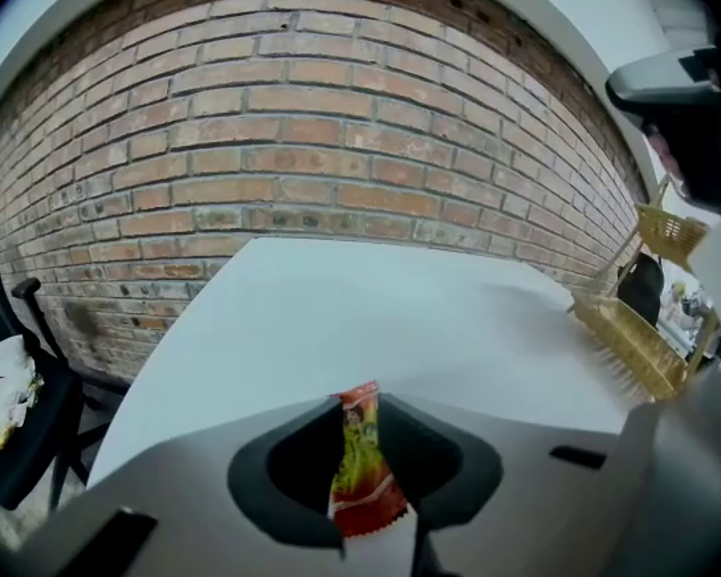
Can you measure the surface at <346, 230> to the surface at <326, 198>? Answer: Roughly 7.8 cm.
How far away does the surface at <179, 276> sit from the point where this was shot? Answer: Roughly 38.9 cm.
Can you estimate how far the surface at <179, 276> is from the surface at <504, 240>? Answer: Roughly 87.3 cm.
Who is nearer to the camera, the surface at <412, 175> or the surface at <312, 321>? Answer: The surface at <312, 321>.
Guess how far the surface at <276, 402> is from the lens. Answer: Roughly 11.5 cm.
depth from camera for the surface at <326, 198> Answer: Roughly 38.3 cm.
